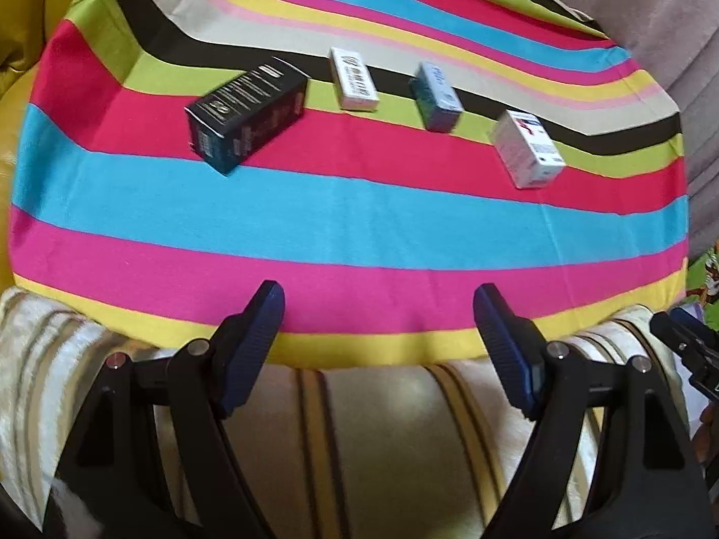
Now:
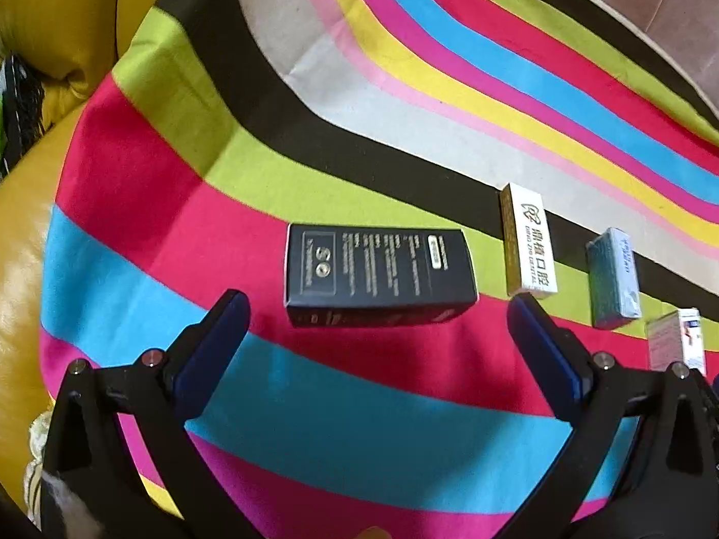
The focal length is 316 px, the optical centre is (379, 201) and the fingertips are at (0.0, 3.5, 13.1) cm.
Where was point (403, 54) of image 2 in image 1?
out of view
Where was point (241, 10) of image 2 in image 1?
out of view
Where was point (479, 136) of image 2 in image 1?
[312, 32]
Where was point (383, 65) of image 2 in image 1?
[236, 2]
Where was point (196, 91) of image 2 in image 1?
[117, 24]
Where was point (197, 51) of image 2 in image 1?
out of view
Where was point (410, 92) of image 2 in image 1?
[258, 16]
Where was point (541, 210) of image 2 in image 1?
[360, 60]
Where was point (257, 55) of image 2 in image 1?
[151, 3]
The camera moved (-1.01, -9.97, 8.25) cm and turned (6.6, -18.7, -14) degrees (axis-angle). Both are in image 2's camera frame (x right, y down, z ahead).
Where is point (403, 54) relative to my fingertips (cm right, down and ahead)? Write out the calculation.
In image 1: out of view, so can't triangulate
Estimated depth ≈ 28.4 cm
Right of the camera ≈ 2.3 cm
Down from the camera ≈ -14.3 cm
From the fingertips = (right, down, depth) − fingertips = (2.3, -14.3, 28.4) − (0.0, 3.5, 13.1) = (2.3, -17.8, 15.3) cm
Between the fingers? no
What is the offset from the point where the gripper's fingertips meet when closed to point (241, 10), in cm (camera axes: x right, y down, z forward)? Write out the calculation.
In image 1: out of view, so can't triangulate
Estimated depth ≈ 15.2 cm
Right of the camera ≈ -8.4 cm
Down from the camera ≈ -11.6 cm
From the fingertips = (right, down, depth) − fingertips = (-8.4, -11.6, 15.2) − (0.0, 3.5, 13.1) = (-8.4, -15.1, 2.1) cm
Between the fingers? no
